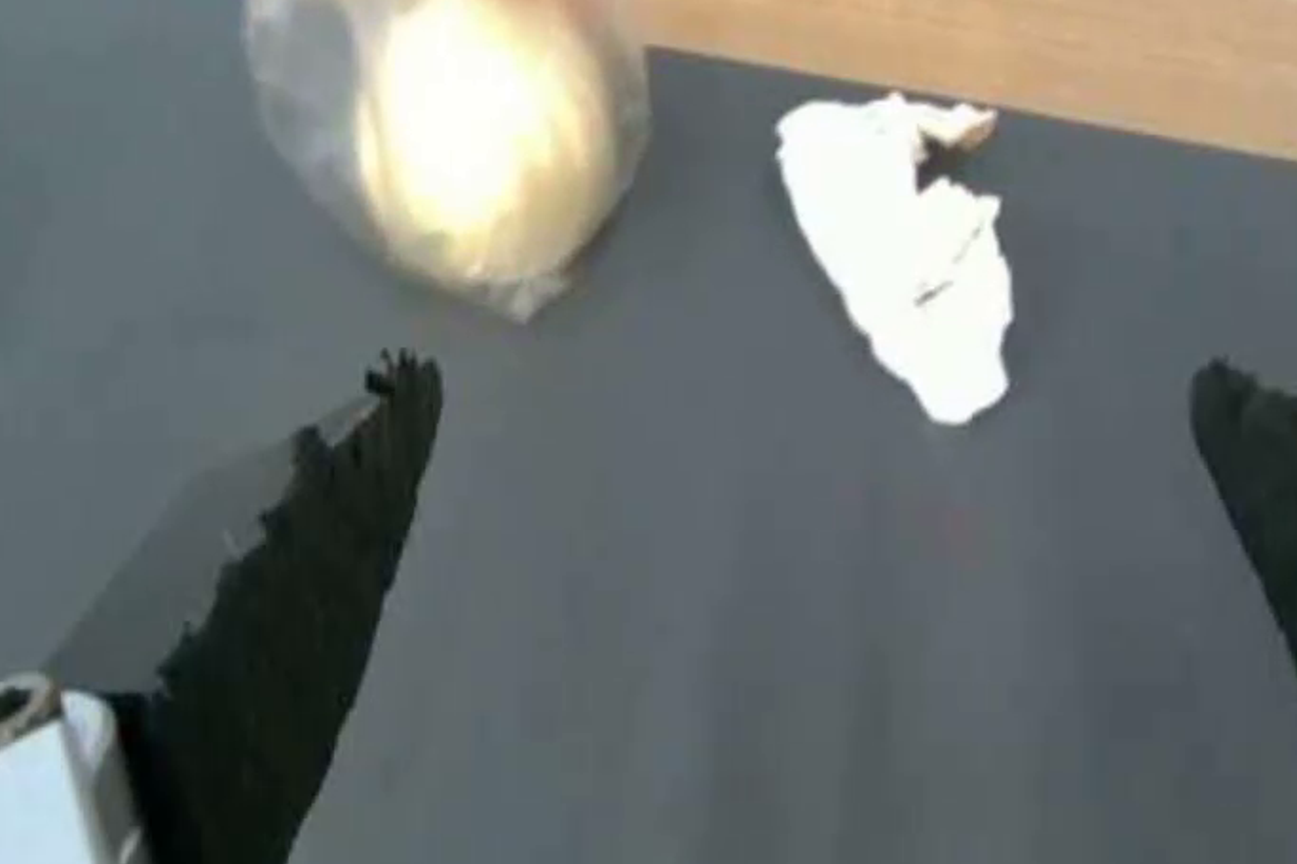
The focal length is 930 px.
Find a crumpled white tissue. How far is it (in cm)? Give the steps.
Pixel: (916, 261)
Endpoints: (821, 270), (1002, 252)
Span in the image = sqrt((1002 - 821)^2 + (270 - 252)^2) = 182 px
True span: about 5.3 cm
Distance from the camera = focal length * true span / span in the image = 930 * 5.3 / 182 = 27.1 cm
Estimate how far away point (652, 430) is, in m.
0.251
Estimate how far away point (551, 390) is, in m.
0.253
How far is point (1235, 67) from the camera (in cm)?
37.6
